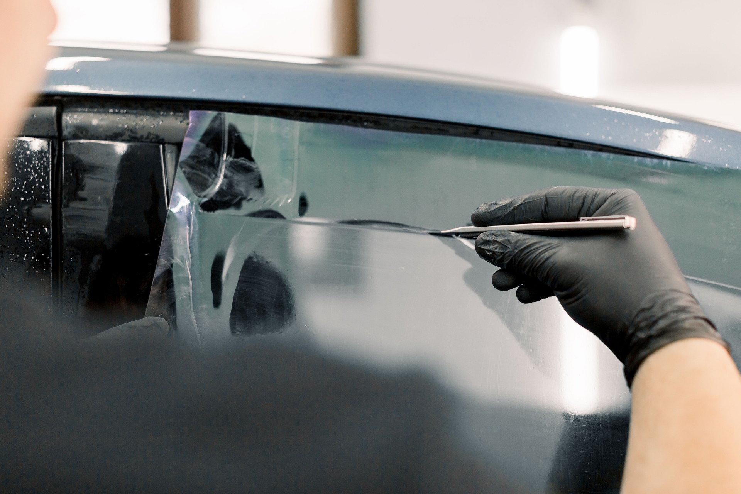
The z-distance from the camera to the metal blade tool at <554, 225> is 36.3 cm.
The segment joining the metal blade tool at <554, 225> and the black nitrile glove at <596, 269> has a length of 4.0 cm.
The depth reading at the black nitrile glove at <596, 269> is 36.2 cm.
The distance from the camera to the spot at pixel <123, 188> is 39.0 cm.
